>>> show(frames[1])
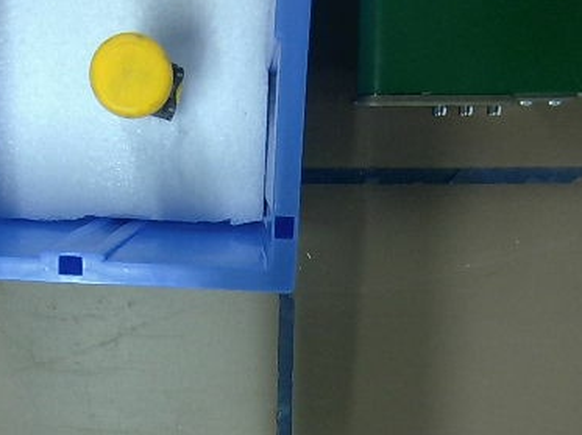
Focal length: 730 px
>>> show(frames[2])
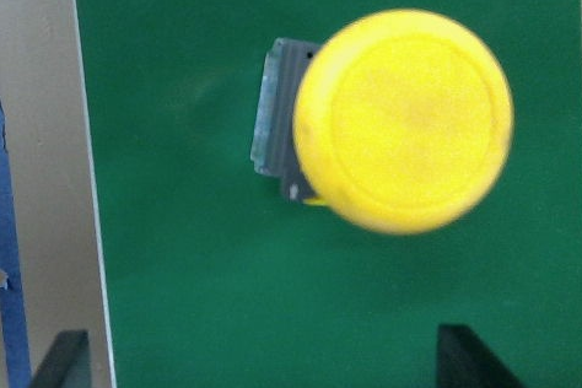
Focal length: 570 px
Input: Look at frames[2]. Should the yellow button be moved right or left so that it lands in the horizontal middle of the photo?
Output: Left
